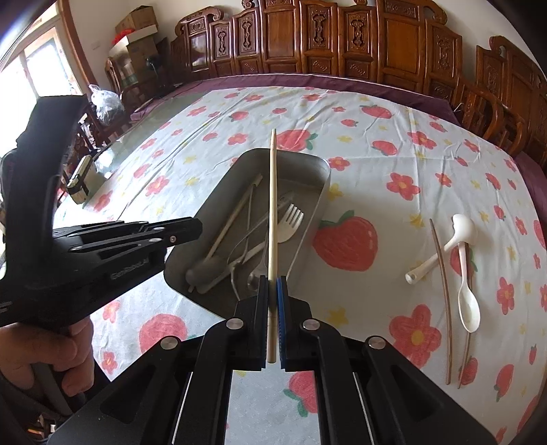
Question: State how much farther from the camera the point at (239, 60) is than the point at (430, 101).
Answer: 41.6 cm

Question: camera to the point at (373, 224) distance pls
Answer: 24.1 cm

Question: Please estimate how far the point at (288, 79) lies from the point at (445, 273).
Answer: 112.6 cm

